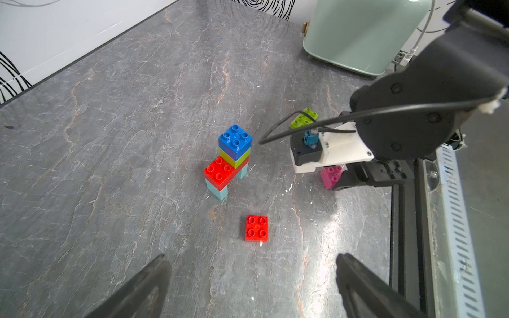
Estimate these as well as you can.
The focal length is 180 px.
[INFO] the loose red brick at (256, 228) range from camera: 25.2 cm.
[INFO] the loose red brick at (256, 228) span across: 3.2 cm.
[INFO] nearest to cam (the partly built giraffe at (228, 162)|the lime brick at (302, 118)): The partly built giraffe.
